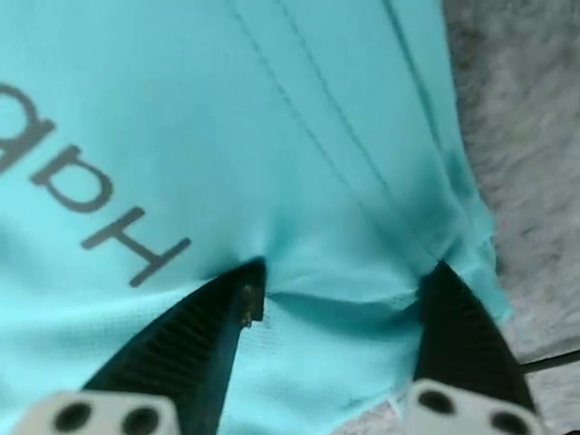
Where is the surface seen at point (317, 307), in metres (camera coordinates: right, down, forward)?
(0.010, 0.029, 0.124)

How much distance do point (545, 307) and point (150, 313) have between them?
0.399ft

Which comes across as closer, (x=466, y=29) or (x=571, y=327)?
(x=466, y=29)

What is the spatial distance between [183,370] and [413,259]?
6.6 cm

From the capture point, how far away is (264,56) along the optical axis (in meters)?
0.086

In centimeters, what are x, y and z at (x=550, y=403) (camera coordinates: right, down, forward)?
(10.2, 7.4, 15.8)

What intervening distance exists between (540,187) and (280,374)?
3.77 inches

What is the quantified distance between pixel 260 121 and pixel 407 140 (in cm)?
3.4

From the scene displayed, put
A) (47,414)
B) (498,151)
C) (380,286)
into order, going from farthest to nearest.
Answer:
(380,286), (498,151), (47,414)

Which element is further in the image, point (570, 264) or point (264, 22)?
point (570, 264)

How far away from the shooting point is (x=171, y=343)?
92mm

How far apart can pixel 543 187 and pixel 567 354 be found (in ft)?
0.244

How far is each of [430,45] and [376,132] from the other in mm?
21

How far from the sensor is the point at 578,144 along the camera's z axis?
101 millimetres

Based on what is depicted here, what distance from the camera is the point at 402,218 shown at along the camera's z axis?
4.23 inches

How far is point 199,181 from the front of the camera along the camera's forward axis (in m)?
0.102

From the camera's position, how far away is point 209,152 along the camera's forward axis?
0.098 m

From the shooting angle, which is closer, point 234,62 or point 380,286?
point 234,62

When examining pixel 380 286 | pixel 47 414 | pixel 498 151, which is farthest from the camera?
pixel 380 286

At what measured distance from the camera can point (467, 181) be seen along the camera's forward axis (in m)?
0.103

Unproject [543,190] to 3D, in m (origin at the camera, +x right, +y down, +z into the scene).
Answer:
(0.067, -0.006, 0.107)

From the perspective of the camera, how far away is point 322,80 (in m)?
0.088

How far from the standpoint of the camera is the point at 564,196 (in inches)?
4.26
